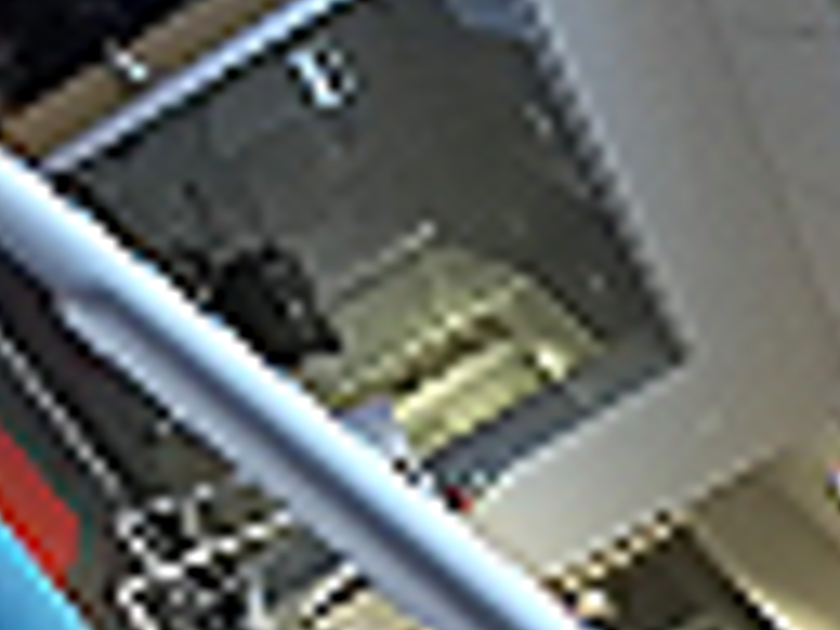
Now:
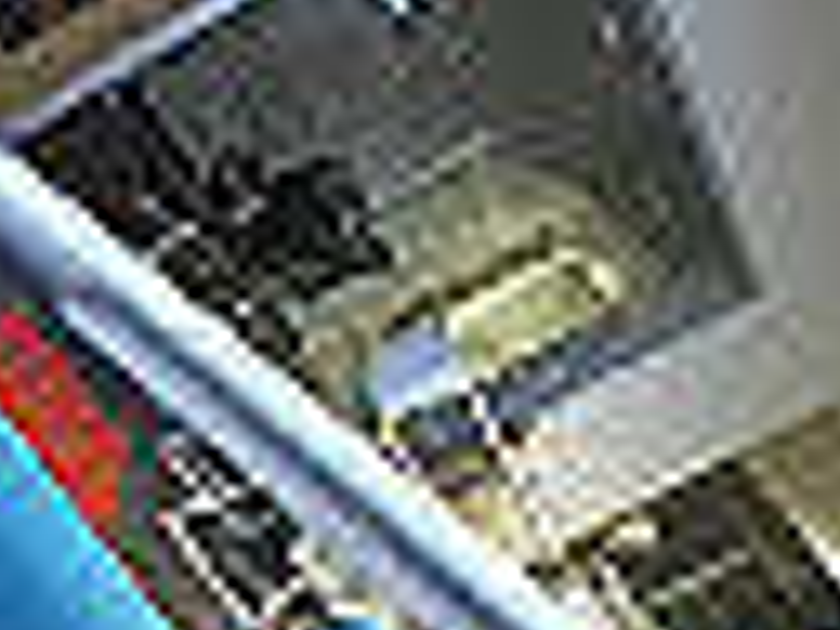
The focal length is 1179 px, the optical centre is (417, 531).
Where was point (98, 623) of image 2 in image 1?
out of view
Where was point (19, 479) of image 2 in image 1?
out of view
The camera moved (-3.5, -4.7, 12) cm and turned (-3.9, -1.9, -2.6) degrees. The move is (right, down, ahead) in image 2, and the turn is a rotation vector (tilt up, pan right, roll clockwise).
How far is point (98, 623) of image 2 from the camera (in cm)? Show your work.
Same point in image 1: out of view, so can't triangulate
Estimated depth ≈ 105.5 cm
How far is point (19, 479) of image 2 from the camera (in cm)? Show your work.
Same point in image 1: out of view, so can't triangulate
Estimated depth ≈ 100.2 cm
